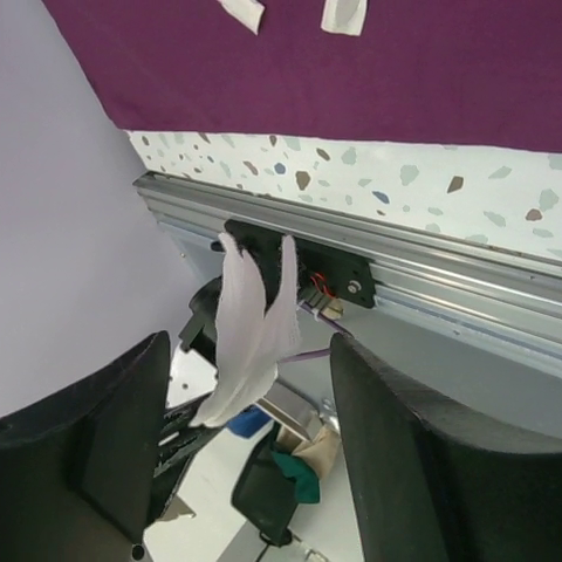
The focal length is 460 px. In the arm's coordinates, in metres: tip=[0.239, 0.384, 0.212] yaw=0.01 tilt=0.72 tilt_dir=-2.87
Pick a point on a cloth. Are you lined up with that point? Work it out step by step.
Cloth: at (506, 73)
Spot straight below the gripper: (261, 330)
Gap right in the image ≈ 0.001 m
Gap up in the image ≈ -0.007 m (measured parallel to the ground, though from here the point appears above the landing spot)
Image right, in the arm's axes = (cos(yaw), sin(yaw)) = (cos(0.01), sin(0.01)) = (1.000, 0.010)
Image up, in the arm's axes = (-sin(yaw), cos(yaw)) = (-0.010, 1.000)
Move = gap right · image right + gap up · image up = 0.001 · (1.000, 0.010) + (-0.007) · (-0.010, 1.000) = (0.001, -0.007) m
Target = tip + move = (0.239, 0.384) + (0.001, -0.007) = (0.240, 0.377) m
Distance to move = √(0.001² + (-0.007)²) = 0.007 m
Lined up (within 0.02 m)? 0.007 < 0.02, so yes
